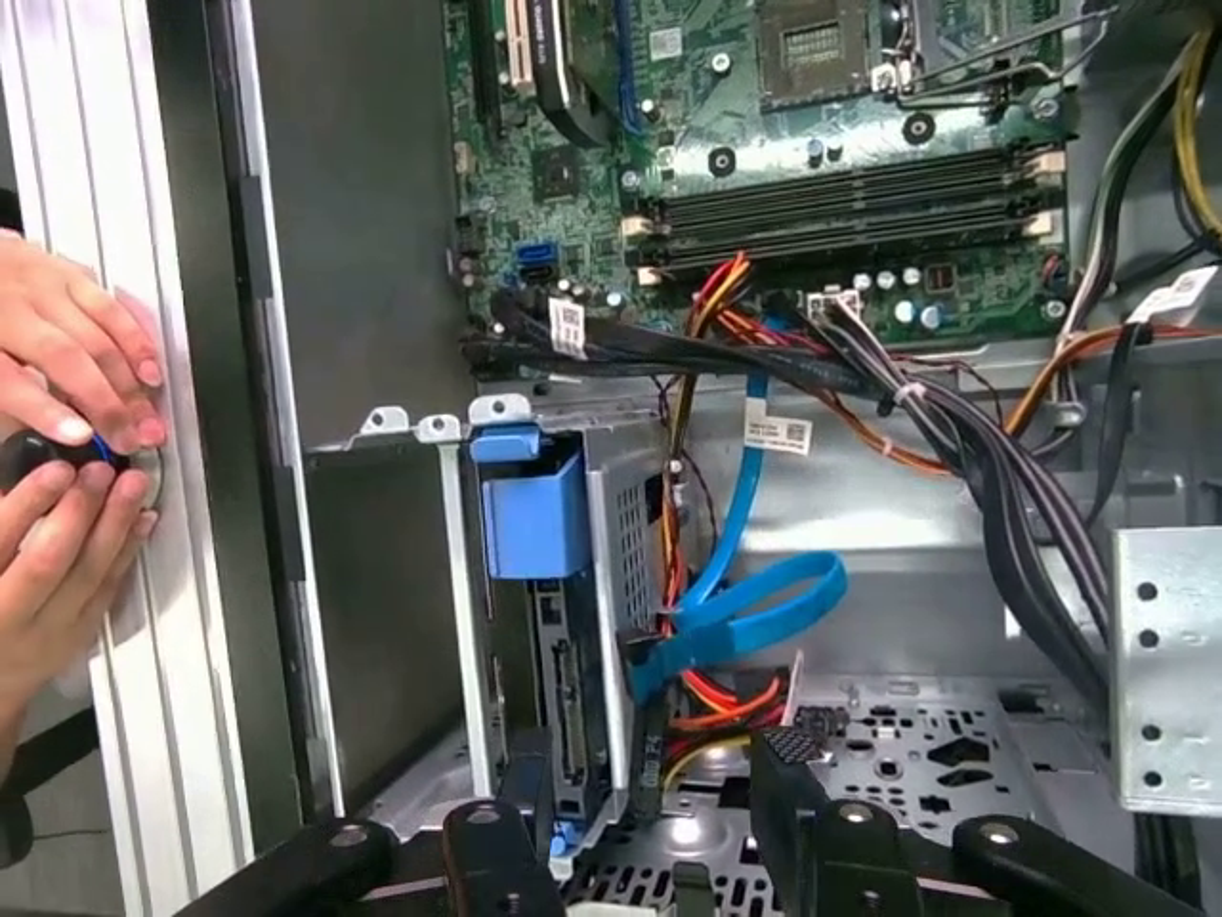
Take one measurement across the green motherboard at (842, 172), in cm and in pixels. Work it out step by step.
Physical size: about 24.1 cm
Edges: (457, 172), (1062, 172)
Apparent size = 1062 - 457 = 605 px
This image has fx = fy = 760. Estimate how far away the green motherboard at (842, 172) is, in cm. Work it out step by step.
Distance = focal length * physical size / apparent size = 760 * 24.1 / 605 = 30.3 cm
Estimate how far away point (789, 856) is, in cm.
11.5
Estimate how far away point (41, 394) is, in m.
0.371
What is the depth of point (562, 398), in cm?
35.0
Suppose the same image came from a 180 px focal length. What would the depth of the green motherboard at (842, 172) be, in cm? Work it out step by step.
Distance = focal length * physical size / apparent size = 180 * 24.1 / 605 = 7.2 cm
